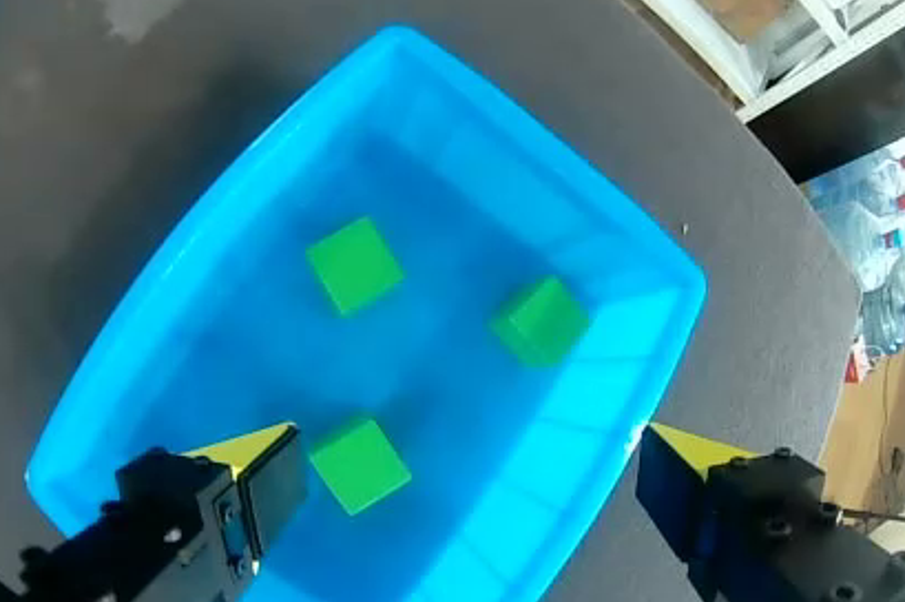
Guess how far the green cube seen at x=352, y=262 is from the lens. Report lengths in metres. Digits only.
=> 0.174
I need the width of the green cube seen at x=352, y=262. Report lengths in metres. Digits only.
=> 0.029
